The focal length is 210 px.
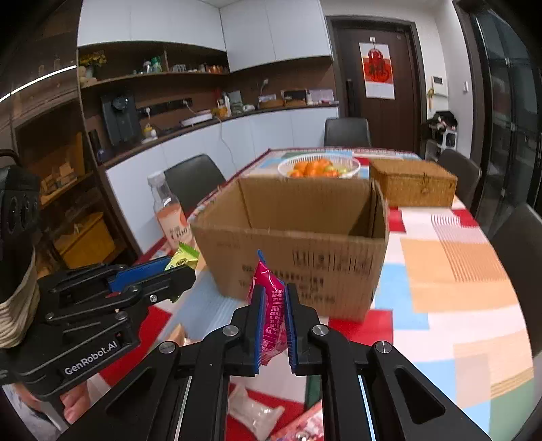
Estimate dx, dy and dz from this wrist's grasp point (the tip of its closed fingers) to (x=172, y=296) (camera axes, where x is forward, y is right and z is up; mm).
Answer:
(-9, -67, -4)

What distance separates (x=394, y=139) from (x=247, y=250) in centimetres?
247.0

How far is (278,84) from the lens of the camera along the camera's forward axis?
1824mm

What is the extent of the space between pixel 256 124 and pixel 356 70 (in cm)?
129.7

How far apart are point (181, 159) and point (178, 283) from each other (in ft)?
4.166

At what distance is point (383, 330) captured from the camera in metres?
0.240

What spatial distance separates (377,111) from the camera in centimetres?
182.4

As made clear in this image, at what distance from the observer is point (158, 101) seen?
4.202ft

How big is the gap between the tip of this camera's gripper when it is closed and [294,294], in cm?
3.1

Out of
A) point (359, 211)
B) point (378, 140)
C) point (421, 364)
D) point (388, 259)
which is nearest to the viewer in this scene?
point (421, 364)

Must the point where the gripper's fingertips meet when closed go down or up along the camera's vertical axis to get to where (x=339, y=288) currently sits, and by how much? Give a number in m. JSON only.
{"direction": "down", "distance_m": 0.026}

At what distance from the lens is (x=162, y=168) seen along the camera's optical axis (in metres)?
1.034

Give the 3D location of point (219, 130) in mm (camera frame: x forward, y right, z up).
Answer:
(1493, -437, 826)

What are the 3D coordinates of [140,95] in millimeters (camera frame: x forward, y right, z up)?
(1096, -1026, 1060)

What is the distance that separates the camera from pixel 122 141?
1.031 m

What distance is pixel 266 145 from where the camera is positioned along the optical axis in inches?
79.55

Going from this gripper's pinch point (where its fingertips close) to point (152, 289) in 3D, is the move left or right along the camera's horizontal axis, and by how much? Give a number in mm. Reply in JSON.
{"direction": "left", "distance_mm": 73}

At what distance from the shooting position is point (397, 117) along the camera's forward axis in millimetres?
1771

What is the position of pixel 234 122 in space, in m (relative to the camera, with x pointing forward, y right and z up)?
(1.673, -0.354, 1.005)

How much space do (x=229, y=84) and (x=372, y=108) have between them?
1.660 m

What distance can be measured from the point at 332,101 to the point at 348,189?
198.9 centimetres

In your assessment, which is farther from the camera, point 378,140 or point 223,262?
point 378,140

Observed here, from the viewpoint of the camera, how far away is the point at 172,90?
1.366 metres

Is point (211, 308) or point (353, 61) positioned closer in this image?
point (211, 308)

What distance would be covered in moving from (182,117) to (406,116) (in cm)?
234.2

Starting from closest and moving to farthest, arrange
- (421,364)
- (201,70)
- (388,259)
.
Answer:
(421,364), (388,259), (201,70)

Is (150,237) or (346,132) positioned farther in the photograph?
(346,132)
